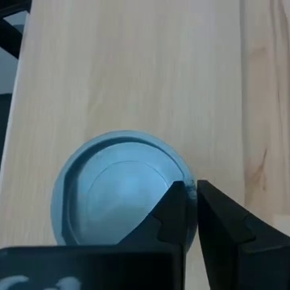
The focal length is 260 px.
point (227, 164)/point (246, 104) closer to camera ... point (227, 164)
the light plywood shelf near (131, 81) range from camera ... 20.7cm
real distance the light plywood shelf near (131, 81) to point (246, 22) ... 12.9cm
